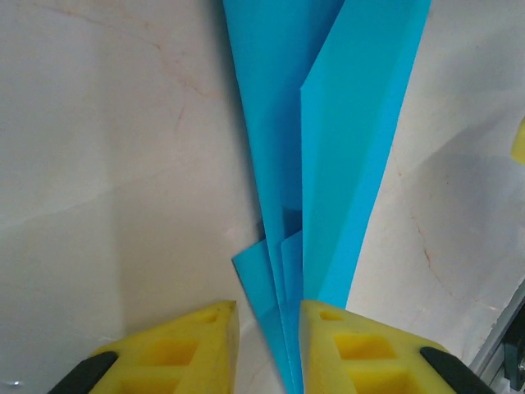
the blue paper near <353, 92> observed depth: 0.089 metres
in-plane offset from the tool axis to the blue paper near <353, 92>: right by 0.023 metres, then up by 0.059 metres
